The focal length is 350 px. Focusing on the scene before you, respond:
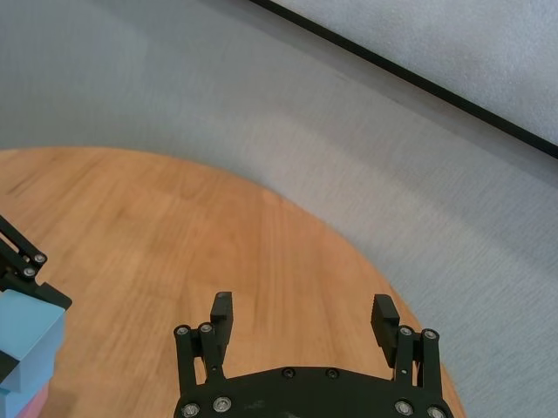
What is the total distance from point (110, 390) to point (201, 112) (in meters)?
0.457

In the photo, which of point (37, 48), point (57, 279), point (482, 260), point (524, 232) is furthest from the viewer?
point (37, 48)

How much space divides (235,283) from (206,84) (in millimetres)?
354

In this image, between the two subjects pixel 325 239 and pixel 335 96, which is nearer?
pixel 335 96

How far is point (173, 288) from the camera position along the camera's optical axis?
33.2cm

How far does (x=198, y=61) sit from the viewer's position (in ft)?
1.827

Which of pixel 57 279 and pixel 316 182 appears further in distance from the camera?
pixel 316 182

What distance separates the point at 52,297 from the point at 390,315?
168 millimetres

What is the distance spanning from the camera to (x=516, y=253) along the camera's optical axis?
44.5 cm

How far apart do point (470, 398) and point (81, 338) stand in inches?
22.49

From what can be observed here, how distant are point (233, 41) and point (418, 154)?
1.047ft

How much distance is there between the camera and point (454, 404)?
0.350 metres

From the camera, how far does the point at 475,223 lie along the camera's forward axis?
0.455m

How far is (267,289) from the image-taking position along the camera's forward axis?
1.250 feet

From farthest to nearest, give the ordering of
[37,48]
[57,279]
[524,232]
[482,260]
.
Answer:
1. [37,48]
2. [482,260]
3. [524,232]
4. [57,279]

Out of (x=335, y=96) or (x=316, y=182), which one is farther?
(x=316, y=182)

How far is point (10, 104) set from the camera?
2.651ft

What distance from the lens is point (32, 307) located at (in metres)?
0.168

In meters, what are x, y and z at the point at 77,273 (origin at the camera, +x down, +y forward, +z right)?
(0.055, 0.303, -0.179)

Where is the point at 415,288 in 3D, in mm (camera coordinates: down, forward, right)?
(119, 522, 208)

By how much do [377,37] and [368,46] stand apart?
0.014 meters

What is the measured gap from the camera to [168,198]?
1.456ft

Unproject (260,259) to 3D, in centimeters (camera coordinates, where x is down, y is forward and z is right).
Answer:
(5.9, 41.8, -2.3)
